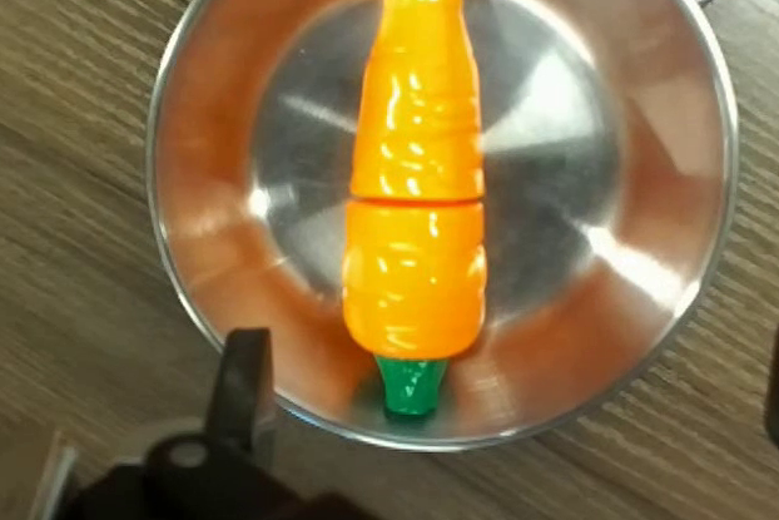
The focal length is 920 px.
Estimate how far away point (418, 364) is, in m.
0.213
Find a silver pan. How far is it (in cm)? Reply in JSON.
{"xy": [559, 113], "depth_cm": 22.8}
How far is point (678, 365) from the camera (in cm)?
24.5
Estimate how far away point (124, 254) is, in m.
0.248
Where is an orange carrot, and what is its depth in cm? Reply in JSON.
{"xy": [417, 143], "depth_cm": 19.9}
